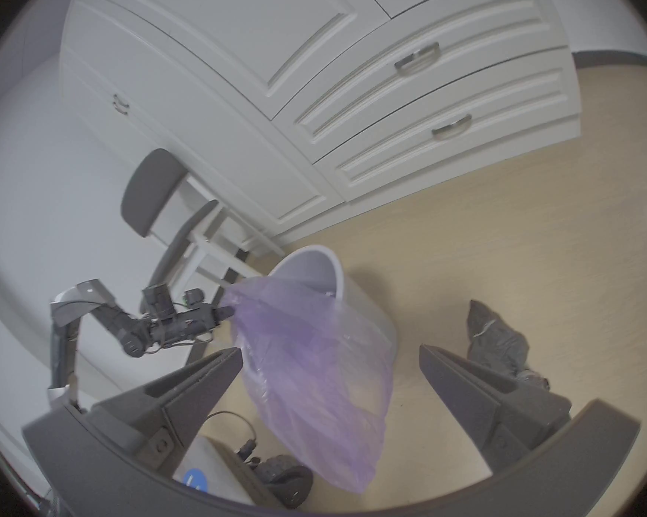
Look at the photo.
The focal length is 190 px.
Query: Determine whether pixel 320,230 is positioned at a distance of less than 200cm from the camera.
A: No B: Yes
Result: B
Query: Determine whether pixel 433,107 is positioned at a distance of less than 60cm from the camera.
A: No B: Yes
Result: B
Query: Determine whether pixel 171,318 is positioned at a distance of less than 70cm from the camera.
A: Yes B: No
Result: A
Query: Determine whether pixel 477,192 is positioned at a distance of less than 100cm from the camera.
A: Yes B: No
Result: A
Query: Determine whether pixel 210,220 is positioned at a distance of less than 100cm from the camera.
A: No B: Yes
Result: B
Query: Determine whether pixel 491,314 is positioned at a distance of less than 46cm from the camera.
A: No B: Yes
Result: B
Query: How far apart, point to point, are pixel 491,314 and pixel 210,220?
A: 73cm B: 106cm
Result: A
